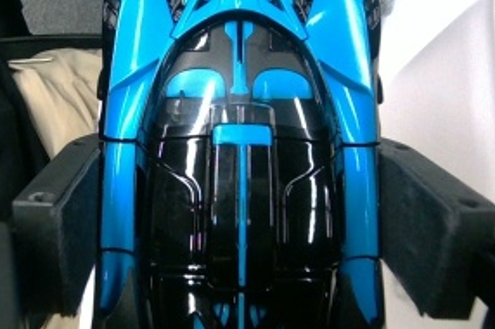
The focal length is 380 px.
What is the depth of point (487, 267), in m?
0.063
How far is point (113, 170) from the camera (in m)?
0.081
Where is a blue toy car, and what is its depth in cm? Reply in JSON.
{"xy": [239, 89], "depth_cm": 8.2}
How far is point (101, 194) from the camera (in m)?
0.082
